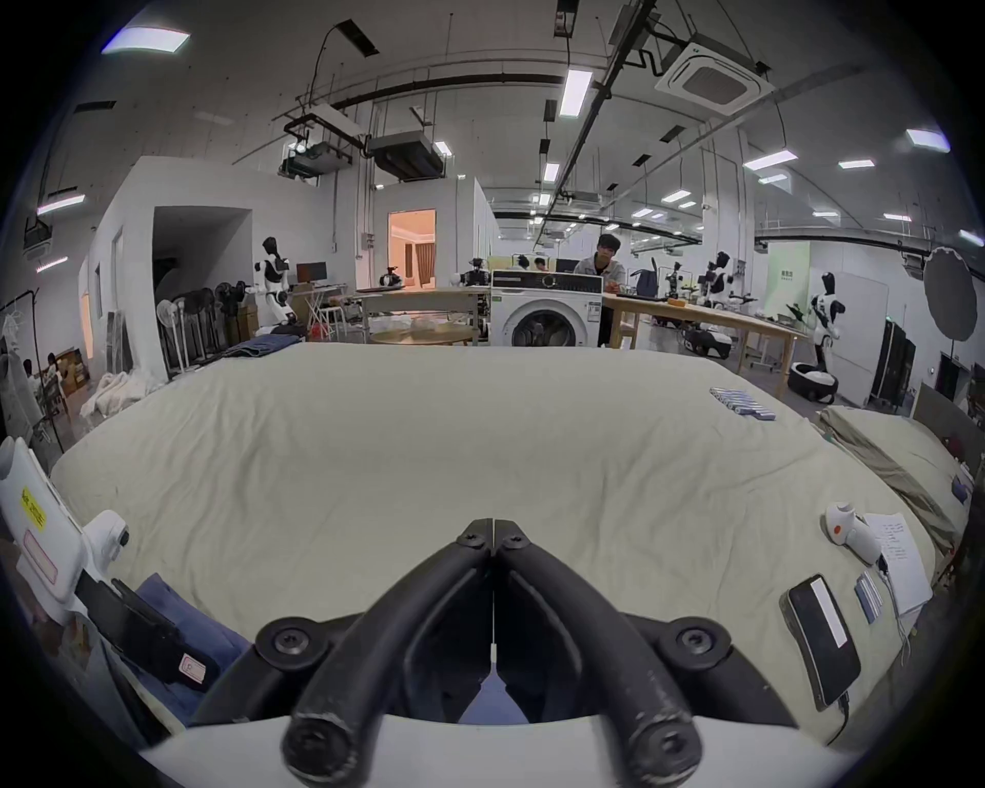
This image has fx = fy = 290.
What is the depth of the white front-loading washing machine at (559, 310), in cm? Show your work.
Real size ≈ 58.0 cm
Opposite edges: (490, 306), (600, 313)
Size in the image = √((600 - 490)² + (313 - 306)²) = 110 px
Distance = focal length × real size / size in the image = 290 × 58.0 / 110 = 152.9 cm
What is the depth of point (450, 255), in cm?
583.5
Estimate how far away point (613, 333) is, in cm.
153.1
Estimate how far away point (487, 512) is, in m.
0.315
